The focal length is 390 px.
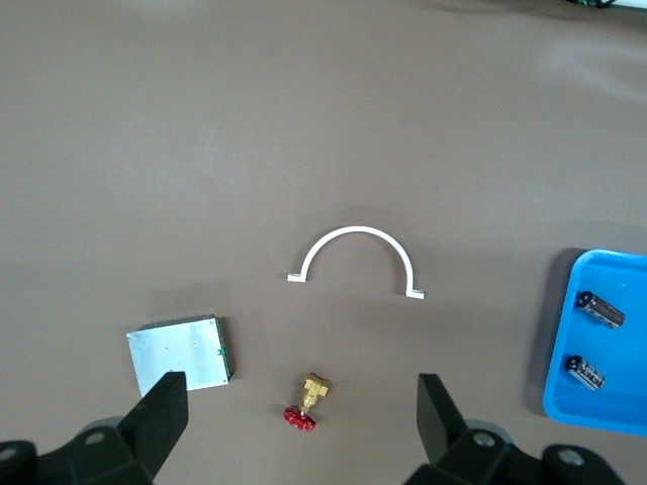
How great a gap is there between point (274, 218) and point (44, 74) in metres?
0.388

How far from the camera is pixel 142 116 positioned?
0.564 metres

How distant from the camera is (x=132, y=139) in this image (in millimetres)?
567

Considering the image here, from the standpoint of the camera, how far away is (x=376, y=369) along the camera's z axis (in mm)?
599

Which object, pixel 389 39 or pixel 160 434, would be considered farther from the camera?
pixel 389 39

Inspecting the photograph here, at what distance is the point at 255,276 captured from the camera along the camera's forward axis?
58.6cm

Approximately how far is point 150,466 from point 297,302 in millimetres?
464

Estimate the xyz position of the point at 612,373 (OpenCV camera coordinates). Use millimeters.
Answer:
(439, 195, 598)

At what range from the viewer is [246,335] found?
594 mm

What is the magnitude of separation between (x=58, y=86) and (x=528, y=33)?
680mm

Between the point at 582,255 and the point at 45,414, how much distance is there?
2.751 feet

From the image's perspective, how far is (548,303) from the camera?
0.591 meters

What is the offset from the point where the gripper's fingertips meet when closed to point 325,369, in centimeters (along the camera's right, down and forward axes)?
(0.8, 12.5, 43.5)

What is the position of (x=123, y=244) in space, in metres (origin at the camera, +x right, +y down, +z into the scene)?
(-0.302, -0.004, 0.580)

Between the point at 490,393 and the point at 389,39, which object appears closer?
the point at 389,39

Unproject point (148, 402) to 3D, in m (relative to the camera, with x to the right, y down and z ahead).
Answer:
(-0.057, 0.050, 0.125)

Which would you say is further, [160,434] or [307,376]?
[307,376]

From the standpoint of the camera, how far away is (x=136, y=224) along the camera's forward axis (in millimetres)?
578

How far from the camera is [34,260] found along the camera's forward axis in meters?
0.581

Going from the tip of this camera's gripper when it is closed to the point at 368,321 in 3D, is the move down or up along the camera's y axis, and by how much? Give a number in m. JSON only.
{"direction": "down", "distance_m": 0.051}

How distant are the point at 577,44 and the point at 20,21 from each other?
0.793 m

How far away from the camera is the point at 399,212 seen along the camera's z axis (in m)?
0.578

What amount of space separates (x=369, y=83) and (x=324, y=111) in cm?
7.7

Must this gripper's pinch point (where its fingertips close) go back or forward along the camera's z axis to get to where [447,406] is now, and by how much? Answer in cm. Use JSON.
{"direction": "back", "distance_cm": 4.0}

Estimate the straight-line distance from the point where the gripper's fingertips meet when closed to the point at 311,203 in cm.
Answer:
43.1
